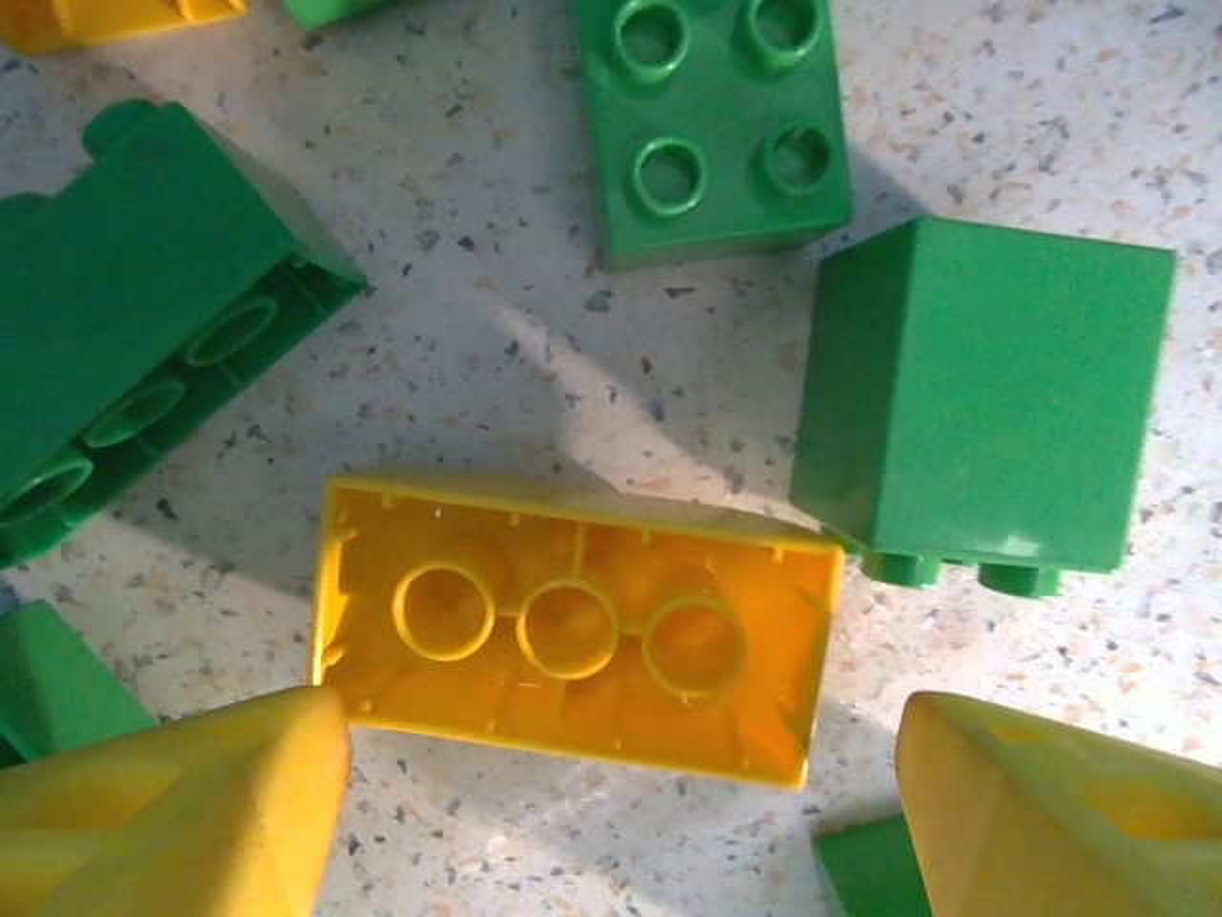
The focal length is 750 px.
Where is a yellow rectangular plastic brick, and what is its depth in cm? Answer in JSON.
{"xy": [516, 612], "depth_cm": 9.2}
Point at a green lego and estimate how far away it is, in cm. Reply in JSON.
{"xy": [982, 367], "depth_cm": 8.4}
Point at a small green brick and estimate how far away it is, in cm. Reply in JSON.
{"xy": [159, 281], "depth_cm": 7.7}
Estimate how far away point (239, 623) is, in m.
0.113
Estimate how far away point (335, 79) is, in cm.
10.6
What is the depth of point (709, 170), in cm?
9.1
